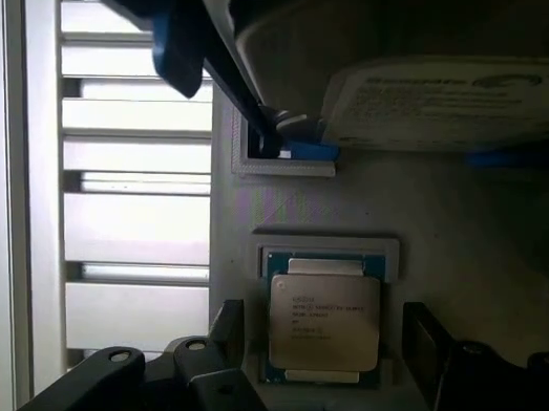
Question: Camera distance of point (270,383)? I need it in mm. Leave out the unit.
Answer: 165

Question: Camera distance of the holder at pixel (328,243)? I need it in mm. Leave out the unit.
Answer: 158

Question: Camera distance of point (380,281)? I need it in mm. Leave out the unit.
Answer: 159

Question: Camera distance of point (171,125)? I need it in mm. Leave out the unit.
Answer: 175

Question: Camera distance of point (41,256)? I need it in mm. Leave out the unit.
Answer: 185

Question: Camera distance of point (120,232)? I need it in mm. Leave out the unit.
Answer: 182

